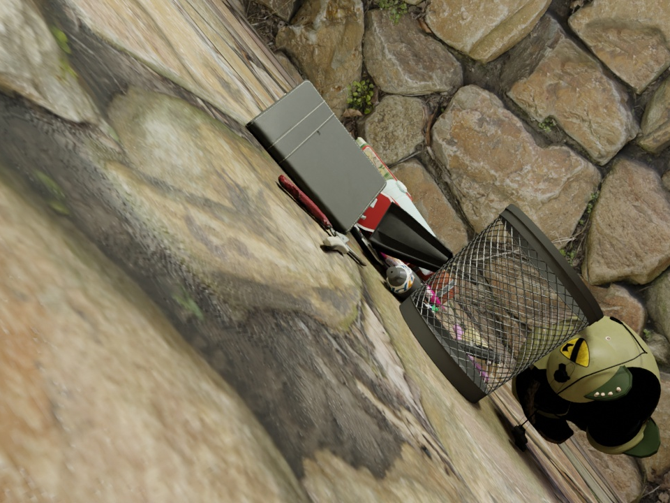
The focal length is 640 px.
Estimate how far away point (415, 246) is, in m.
1.067
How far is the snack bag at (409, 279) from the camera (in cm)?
126.5
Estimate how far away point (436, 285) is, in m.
1.365
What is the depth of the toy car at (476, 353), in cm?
122.8
